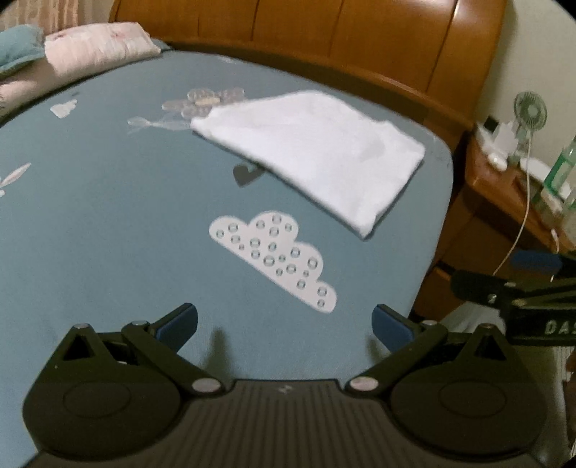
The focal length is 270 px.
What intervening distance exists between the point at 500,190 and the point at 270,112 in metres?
0.42

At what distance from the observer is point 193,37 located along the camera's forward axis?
70.6 centimetres

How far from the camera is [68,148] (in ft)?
0.96

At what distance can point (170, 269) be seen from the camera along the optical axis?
0.676ft

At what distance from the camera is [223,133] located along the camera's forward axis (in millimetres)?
322

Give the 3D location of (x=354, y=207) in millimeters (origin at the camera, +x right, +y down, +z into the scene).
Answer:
(71, -37, 266)

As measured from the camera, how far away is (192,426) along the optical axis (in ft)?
0.15

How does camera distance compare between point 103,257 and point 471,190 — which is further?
point 471,190

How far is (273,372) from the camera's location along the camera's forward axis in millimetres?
167

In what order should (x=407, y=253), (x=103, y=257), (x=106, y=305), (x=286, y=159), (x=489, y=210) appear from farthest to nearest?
1. (x=489, y=210)
2. (x=286, y=159)
3. (x=407, y=253)
4. (x=103, y=257)
5. (x=106, y=305)

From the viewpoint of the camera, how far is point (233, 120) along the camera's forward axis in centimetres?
34.5

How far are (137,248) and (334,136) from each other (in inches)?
11.15

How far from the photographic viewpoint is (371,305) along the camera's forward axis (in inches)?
8.53

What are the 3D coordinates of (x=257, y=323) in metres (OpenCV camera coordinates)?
(-0.020, 0.059, 0.191)

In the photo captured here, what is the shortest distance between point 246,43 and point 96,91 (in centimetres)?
44.7

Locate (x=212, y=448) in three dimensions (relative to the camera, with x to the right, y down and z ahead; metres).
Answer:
(-0.014, 0.040, 0.039)

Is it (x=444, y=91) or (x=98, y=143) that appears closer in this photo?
(x=98, y=143)

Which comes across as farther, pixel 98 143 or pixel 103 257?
pixel 98 143

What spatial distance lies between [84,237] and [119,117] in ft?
0.95

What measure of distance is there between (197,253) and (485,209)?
48.6 cm

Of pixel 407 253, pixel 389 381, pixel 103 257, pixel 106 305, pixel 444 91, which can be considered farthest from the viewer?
pixel 444 91

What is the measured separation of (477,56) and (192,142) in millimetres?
594

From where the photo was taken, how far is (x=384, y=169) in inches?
12.57
